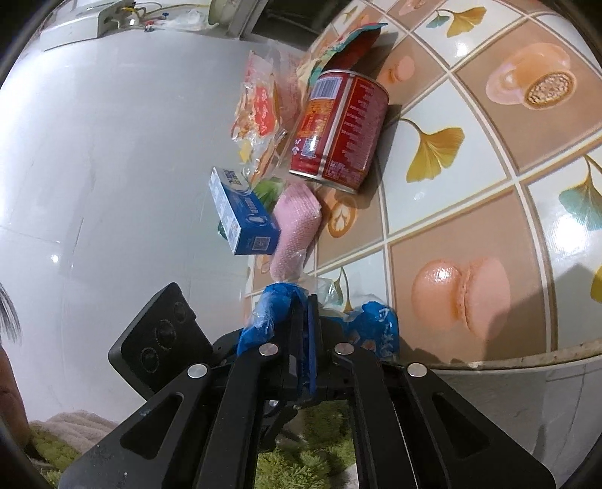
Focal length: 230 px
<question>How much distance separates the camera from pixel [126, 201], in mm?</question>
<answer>Its depth is about 394 mm.</answer>
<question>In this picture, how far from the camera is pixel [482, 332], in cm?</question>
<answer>Pixel [482, 332] sits about 8.0 cm away.</answer>
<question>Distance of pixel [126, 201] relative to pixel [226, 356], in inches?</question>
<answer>About 17.5 in apart.</answer>
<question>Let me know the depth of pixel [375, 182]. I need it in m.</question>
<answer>Its depth is about 0.172 m.</answer>
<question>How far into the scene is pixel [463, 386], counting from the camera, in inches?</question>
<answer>Maybe 3.2 in.</answer>
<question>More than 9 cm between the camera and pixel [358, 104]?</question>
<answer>Yes</answer>
